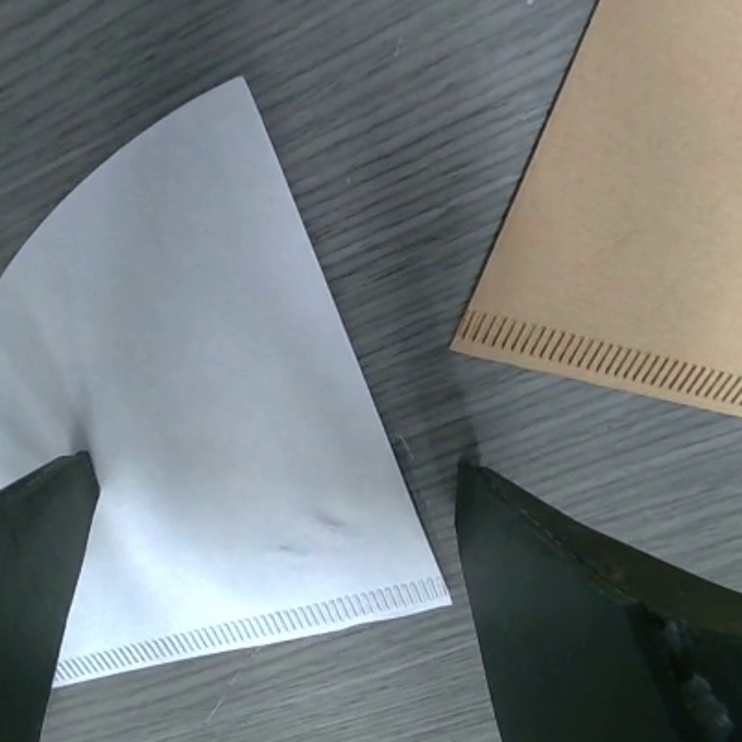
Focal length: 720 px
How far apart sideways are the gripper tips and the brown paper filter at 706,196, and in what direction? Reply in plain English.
I need to move sideways to line up with the brown paper filter at 706,196, and the move is 7.4 centimeters right.

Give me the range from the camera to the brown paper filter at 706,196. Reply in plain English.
From where the picture was taken, the brown paper filter at 706,196 is about 12.1 centimeters away.

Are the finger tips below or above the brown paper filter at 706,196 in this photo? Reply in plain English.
The finger tips appear below the brown paper filter at 706,196 in the photo.

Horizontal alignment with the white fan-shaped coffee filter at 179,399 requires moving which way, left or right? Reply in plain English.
To bring the tool in line with the white fan-shaped coffee filter at 179,399, nudge it left.

